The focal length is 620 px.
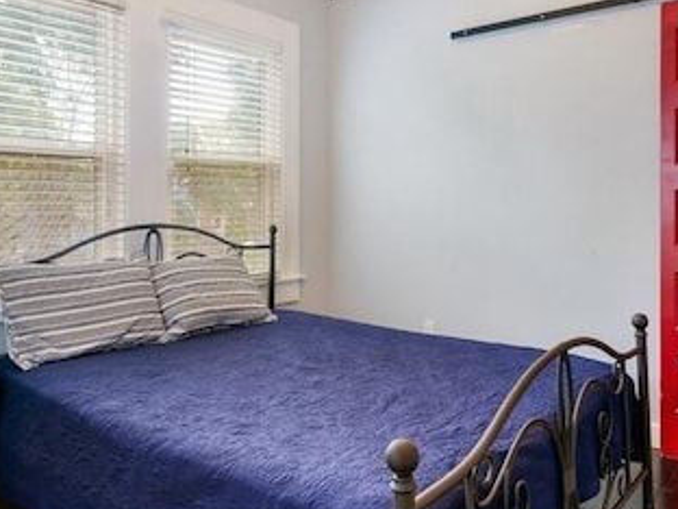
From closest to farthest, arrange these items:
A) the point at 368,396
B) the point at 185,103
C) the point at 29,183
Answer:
the point at 368,396, the point at 29,183, the point at 185,103

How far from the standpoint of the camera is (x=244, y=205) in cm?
364

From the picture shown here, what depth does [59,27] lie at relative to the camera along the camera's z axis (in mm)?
2732

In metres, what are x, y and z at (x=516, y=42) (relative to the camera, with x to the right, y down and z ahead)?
(0.95, -1.14, 3.19)

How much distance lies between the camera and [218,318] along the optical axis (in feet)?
9.61

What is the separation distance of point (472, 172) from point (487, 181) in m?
0.11

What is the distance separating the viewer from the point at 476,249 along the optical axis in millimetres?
3461

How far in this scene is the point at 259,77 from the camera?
363 centimetres

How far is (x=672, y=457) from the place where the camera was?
2835 millimetres

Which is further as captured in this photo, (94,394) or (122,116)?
(122,116)

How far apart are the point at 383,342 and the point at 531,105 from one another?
150 cm

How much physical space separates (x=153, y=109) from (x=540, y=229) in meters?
2.06

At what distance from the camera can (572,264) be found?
10.1 ft

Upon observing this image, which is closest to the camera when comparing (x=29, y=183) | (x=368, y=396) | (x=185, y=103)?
(x=368, y=396)

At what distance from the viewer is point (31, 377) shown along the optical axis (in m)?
2.27

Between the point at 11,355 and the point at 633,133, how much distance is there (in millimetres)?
2778

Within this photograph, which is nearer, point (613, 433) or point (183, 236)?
point (613, 433)

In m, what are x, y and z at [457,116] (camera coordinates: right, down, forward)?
(0.69, -0.80, 3.48)

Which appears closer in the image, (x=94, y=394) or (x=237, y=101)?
(x=94, y=394)

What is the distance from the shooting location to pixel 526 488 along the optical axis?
1.58 meters

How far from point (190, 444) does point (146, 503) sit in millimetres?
195

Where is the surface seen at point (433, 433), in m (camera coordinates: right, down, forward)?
(0.25, 0.45, 1.64)

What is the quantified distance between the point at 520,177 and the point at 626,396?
138 cm
